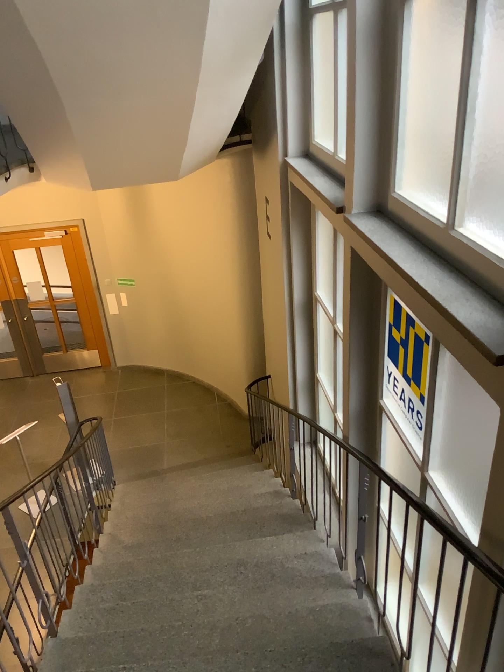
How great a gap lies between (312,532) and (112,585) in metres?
1.40

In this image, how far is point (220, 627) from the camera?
2764mm

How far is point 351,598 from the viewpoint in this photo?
2854mm

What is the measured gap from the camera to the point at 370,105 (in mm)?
2682

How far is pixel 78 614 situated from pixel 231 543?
1155 mm

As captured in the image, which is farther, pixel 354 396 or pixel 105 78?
pixel 354 396

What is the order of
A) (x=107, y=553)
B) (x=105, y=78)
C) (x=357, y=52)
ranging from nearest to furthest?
(x=357, y=52) → (x=105, y=78) → (x=107, y=553)

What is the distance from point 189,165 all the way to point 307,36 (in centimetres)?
142

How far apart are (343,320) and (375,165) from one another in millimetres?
1215

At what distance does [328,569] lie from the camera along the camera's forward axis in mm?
3309

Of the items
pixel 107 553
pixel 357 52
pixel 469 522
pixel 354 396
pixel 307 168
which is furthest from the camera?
pixel 307 168

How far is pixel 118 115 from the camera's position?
11.0 feet

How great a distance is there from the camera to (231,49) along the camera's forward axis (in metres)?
2.93

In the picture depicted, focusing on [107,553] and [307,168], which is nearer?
[107,553]

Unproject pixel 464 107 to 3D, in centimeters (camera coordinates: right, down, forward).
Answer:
(77, -80, 200)

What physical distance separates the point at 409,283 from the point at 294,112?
2.67m

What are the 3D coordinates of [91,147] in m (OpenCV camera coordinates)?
(-1.09, -1.25, 3.82)

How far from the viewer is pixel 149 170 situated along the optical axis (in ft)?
15.2

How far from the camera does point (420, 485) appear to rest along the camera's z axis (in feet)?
9.25

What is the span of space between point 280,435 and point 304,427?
525 mm

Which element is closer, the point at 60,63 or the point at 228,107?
the point at 60,63

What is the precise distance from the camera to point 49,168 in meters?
4.42

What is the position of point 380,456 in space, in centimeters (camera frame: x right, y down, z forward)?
(79, 78, 338)
